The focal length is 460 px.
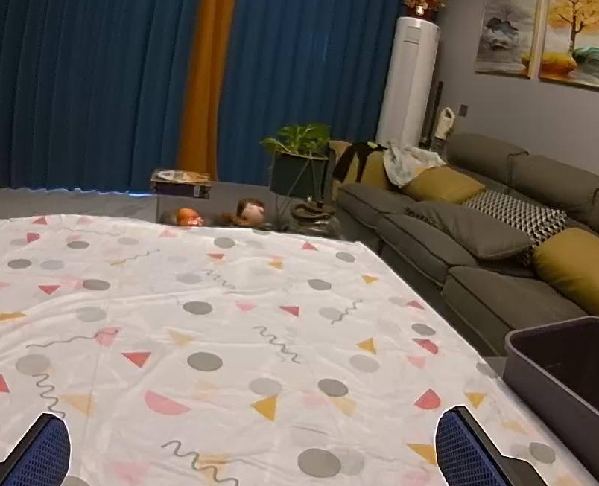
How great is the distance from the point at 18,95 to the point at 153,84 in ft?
3.209

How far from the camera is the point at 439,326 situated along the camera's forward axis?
1.821ft

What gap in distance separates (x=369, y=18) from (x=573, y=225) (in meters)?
2.266

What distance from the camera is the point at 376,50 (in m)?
3.365

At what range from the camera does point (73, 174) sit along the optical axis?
2946mm

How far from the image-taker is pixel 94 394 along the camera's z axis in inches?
12.26

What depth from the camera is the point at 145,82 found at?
2922mm

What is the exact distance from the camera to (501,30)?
271.6 cm

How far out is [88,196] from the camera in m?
2.912

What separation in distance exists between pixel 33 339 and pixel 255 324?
0.227m

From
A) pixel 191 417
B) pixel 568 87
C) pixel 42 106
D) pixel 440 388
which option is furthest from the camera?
pixel 42 106

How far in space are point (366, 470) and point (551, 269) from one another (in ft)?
5.794

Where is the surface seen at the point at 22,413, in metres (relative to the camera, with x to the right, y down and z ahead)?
(-0.200, 0.121, 0.268)

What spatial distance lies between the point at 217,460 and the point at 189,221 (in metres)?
1.080

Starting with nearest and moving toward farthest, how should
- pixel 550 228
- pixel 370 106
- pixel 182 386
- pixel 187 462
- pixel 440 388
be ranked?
1. pixel 187 462
2. pixel 182 386
3. pixel 440 388
4. pixel 550 228
5. pixel 370 106

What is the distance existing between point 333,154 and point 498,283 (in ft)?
5.398

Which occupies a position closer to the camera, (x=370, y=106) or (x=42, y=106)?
(x=42, y=106)

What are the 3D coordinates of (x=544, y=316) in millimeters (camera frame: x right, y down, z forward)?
(845, 228, 1384)

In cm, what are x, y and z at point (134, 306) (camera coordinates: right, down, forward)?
(-17.4, 6.5, 45.5)

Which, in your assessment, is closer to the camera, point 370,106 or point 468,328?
point 468,328

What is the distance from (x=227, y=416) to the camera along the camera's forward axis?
32.4 cm

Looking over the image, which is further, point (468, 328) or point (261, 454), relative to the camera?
point (468, 328)

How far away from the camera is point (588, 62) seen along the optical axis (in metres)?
2.039
